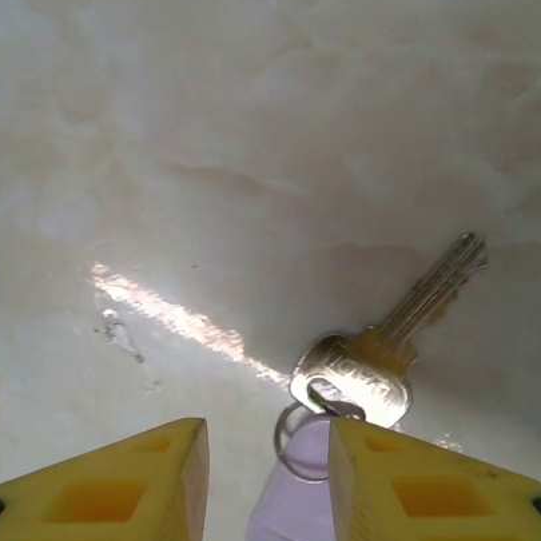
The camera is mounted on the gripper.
Moving straight along its axis, the tool tip reaches the level of the lilac key @ (290,525) after 0.016 m.
The planar move that aligns the end effector with the lilac key @ (290,525) is 0.005 m to the right and 0.045 m down.
